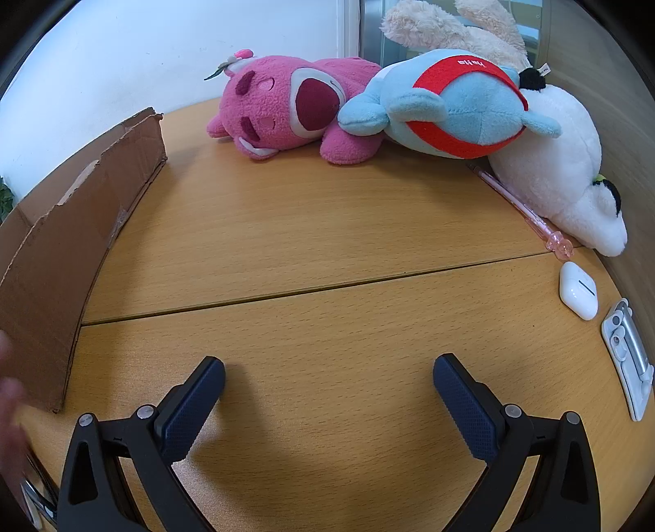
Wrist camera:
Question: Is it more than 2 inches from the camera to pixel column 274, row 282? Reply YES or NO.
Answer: YES

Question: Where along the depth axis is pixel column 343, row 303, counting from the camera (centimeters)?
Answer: 13.5 centimeters

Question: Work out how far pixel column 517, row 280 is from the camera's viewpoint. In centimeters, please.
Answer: 14.2 centimeters

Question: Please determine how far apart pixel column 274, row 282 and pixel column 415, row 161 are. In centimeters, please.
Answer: 19.7 centimeters

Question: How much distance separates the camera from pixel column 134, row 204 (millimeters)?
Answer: 196 millimeters

